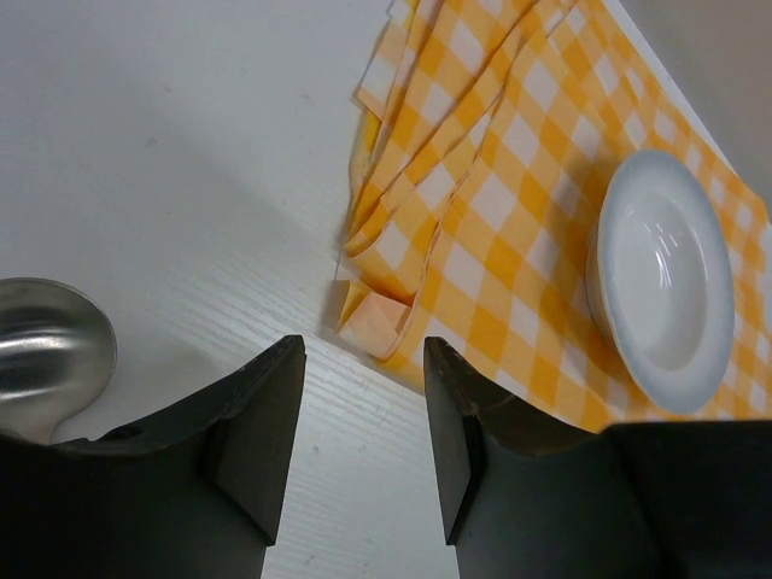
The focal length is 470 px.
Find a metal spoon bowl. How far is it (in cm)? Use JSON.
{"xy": [48, 350], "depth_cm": 14.0}
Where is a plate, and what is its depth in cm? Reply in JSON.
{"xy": [664, 278], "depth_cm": 36.4}
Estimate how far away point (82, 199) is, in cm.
16.9
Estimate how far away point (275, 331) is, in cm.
20.3
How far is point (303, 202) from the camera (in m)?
0.217
